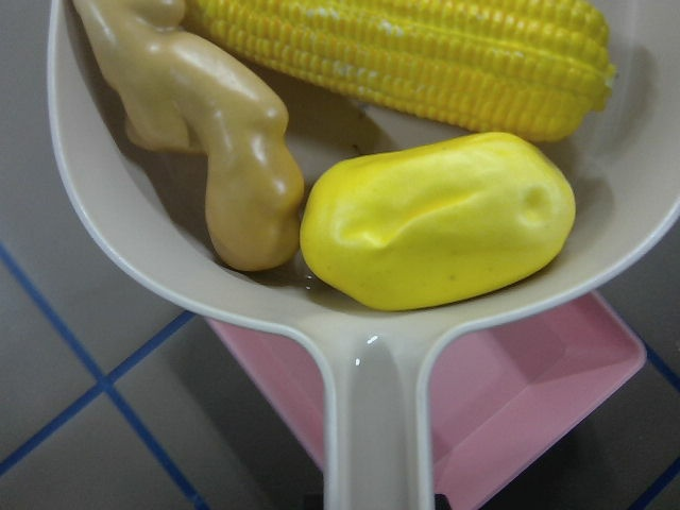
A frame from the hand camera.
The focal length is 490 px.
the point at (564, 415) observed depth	37.1 cm
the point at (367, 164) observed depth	15.0 cm
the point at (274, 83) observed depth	17.9 cm
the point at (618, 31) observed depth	17.0 cm
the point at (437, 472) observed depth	42.9 cm
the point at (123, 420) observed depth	45.4 cm
